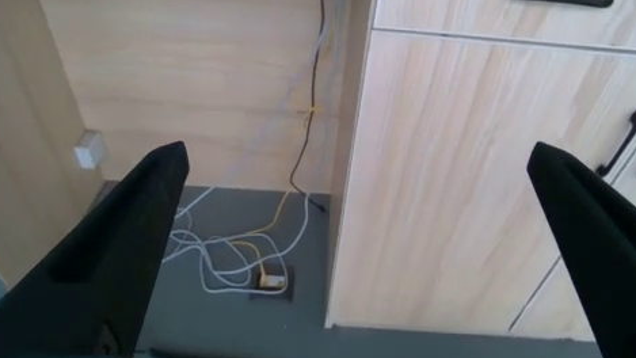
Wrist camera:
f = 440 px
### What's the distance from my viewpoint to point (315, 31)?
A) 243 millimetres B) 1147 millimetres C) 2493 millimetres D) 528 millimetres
B) 1147 millimetres

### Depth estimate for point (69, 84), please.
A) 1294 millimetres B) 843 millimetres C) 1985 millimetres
A) 1294 millimetres

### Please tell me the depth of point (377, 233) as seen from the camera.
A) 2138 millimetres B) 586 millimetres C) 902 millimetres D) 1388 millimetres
C) 902 millimetres

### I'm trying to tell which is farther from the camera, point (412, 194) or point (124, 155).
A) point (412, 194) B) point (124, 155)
B) point (124, 155)

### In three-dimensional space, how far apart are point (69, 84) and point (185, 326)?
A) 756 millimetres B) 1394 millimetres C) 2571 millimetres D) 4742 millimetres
A) 756 millimetres

